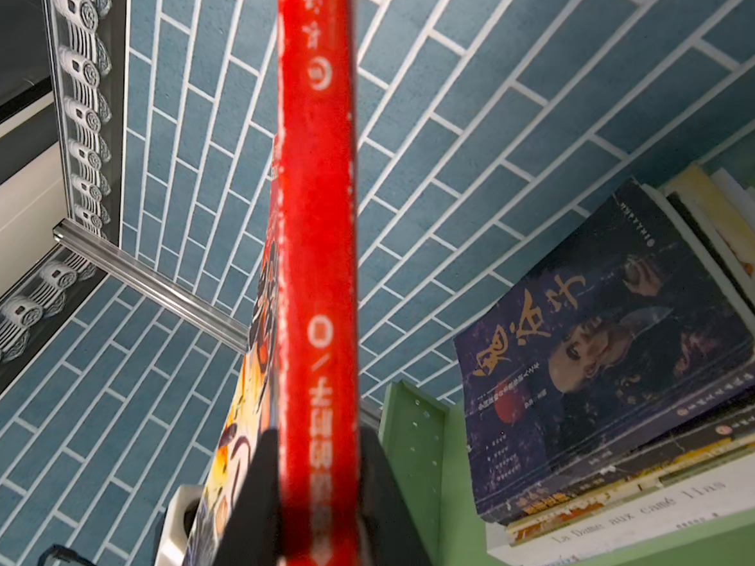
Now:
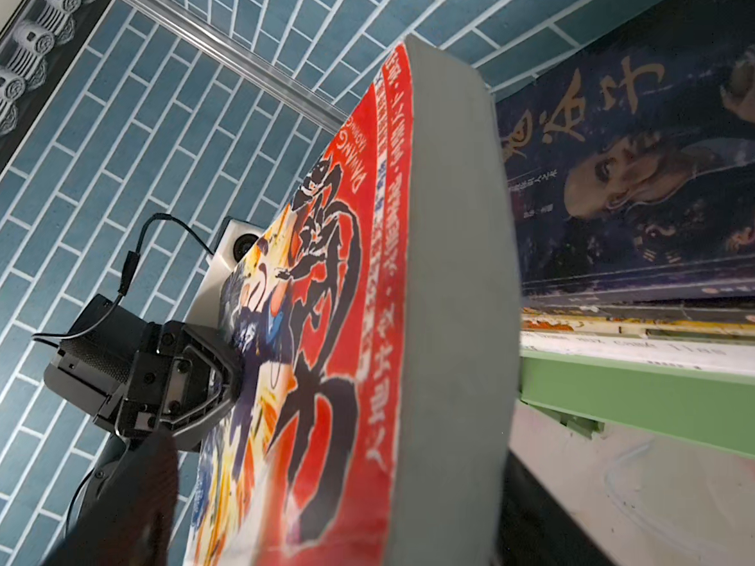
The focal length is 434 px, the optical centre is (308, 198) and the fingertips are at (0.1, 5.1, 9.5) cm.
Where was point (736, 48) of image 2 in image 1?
[621, 257]
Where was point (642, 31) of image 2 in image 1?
[561, 257]
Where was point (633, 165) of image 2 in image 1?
[591, 342]
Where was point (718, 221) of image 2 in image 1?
[662, 361]
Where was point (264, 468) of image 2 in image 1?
out of view
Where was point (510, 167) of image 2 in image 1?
[498, 373]
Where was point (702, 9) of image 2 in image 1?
[591, 240]
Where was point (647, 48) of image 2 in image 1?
[568, 267]
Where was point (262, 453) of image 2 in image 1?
out of view
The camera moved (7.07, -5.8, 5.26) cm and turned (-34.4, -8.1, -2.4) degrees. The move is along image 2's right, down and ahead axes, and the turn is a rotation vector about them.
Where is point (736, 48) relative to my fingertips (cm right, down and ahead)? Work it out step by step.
In image 1: (621, 257)
Lens distortion: small, but non-square pixels can throw off triangulation
Depth by eye ≈ 18.7 cm
Right of the camera ≈ 18.5 cm
Down from the camera ≈ -6.1 cm
Offset = (right, down, depth) - fingertips = (18.5, -6.1, 18.7) - (0.1, 5.1, 9.5) = (18.4, -11.2, 9.2) cm
Between the fingers? no
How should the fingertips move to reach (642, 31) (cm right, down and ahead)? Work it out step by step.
In image 1: (561, 257)
Lens distortion: small
Without the rotation = (561, 257) rotated by (34.4, 8.1, 2.4) degrees = (689, -14)
Shift in x = 689 - 642 = 47 px
Pixels from centre = 689 - 308 = 381 px
Depth = (focal length * move right - pixels from centre * move ahead) / shift = (434 * 7.07 - 381 * 5.26) / 47 = (3068.38 - 2004.06) / 47 = 1064.32 / 47 = 22.6 cm
Right of the camera ≈ 17.4 cm
Down from the camera ≈ -8.1 cm
Offset = (right, down, depth) - fingertips = (17.4, -8.1, 22.6) - (0.1, 5.1, 9.5) = (17.3, -13.2, 13.1) cm
Between the fingers? no
